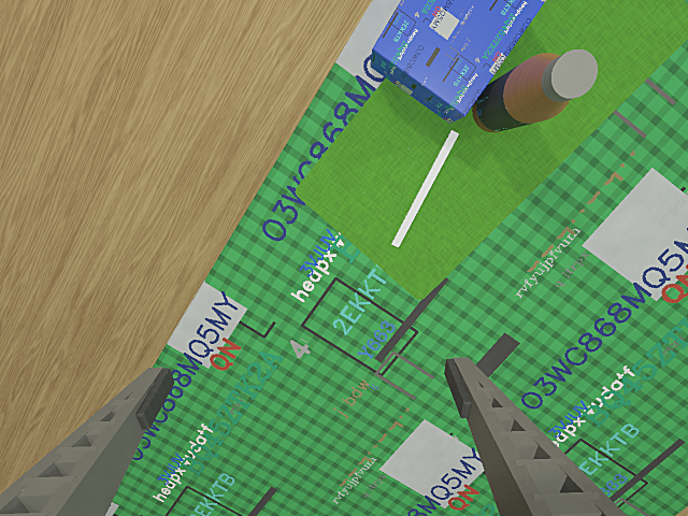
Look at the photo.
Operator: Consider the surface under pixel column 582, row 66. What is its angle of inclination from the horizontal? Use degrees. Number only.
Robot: 0
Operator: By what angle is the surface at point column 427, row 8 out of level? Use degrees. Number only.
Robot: 0
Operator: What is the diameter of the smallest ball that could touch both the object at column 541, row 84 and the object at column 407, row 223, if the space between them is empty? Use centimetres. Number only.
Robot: 2.1
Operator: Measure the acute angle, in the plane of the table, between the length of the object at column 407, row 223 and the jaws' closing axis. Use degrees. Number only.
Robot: 63
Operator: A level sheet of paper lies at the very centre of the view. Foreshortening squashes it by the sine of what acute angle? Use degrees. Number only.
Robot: 75
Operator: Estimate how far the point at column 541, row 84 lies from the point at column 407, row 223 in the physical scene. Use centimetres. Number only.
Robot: 18.2
